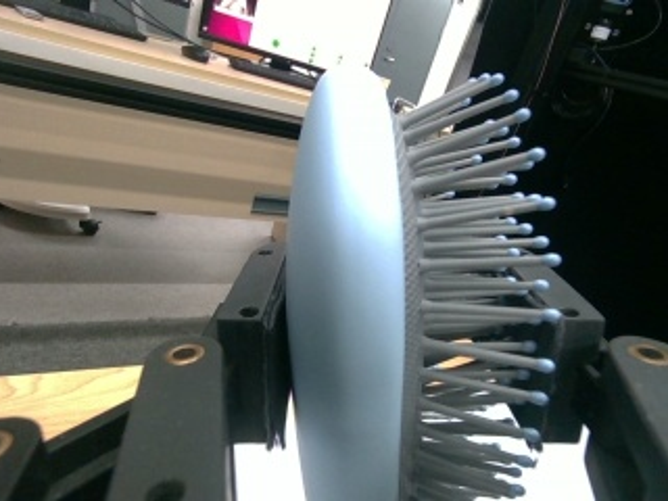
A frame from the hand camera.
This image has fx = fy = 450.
The camera depth at the point at (470,226) is 88mm.
A straight line from the point at (618,19) to the point at (151,328) would be 1542mm long.
The camera depth at the point at (151,328) is 1353mm.
